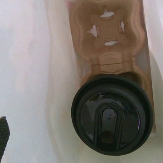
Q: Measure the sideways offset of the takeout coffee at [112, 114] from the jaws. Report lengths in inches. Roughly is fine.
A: 1 in right.
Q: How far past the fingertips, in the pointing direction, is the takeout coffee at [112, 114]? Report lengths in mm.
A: 64 mm forward.
